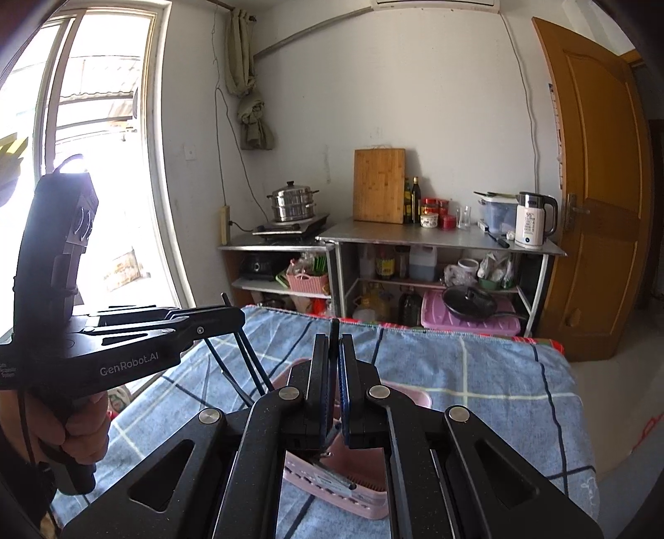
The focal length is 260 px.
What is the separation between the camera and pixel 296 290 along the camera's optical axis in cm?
136.4

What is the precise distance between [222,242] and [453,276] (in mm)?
1358

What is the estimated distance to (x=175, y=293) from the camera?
4.158 feet

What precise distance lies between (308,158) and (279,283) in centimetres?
82.2

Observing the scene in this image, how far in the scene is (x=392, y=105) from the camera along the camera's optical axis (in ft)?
3.959

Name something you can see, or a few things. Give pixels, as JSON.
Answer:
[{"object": "bright window", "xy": [83, 166]}]

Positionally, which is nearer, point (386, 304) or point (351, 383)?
point (351, 383)

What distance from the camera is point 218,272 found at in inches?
56.76

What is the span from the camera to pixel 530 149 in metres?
0.980

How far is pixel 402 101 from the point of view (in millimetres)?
1174

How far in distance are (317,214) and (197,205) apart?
0.700m

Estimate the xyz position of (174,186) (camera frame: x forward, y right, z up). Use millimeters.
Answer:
(1091, -812, 480)

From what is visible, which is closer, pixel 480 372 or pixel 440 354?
pixel 480 372

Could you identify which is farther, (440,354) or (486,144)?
(486,144)

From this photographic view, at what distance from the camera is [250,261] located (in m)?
1.549

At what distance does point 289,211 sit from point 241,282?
1.819 ft

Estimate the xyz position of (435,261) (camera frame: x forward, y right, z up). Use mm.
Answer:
(1344, 586, 95)

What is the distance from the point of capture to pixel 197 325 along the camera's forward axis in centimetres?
14.0
